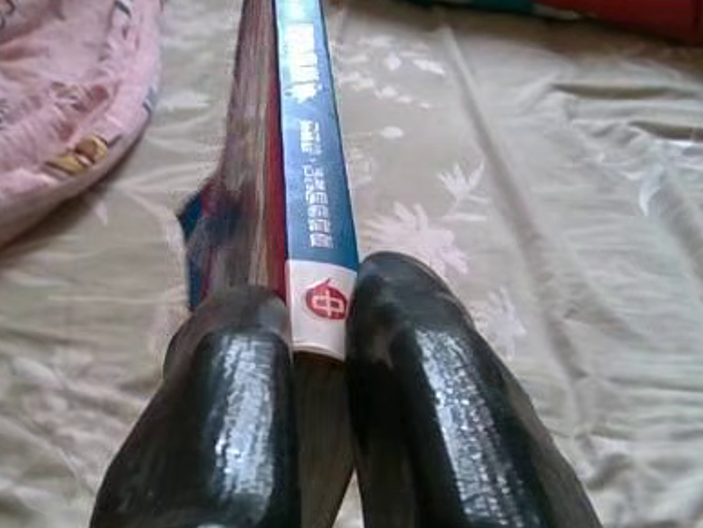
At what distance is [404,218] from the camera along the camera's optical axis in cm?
64.4

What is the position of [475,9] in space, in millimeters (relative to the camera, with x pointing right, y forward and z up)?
(159, 981, 332)

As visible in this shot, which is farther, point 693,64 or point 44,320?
point 693,64

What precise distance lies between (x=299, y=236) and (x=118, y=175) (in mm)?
589

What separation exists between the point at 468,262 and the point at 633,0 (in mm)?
504

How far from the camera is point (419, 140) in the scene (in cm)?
74.2

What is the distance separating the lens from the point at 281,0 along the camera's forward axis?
0.155 metres

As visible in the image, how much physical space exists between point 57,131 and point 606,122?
22.08 inches

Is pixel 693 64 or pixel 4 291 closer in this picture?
pixel 4 291

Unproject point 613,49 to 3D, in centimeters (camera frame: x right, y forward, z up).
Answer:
(31.6, 92.6, 26.0)

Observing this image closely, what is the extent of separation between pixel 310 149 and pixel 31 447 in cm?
38.9

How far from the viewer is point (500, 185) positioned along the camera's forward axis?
0.695 meters

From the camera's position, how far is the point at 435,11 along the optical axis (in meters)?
0.973

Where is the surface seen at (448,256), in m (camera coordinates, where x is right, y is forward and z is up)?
(0.078, 0.610, 0.005)

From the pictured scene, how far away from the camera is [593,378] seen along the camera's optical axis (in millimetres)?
522

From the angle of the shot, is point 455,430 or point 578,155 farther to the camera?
point 578,155

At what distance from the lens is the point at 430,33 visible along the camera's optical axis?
0.927 m

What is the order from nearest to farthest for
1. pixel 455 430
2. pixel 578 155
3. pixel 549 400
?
pixel 455 430 < pixel 549 400 < pixel 578 155

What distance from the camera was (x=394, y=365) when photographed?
0.072 metres

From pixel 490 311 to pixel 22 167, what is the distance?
401mm

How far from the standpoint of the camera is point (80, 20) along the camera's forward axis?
0.841 m

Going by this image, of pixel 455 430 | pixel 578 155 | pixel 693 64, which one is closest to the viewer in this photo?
pixel 455 430

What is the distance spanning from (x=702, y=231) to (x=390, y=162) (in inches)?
11.20
